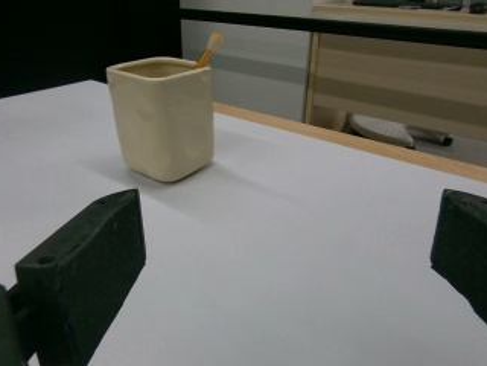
Set the gripper width for the cream square cup: how wide is it? Answer in inches. Tell me briefly.
=> Maybe 3.7 inches.
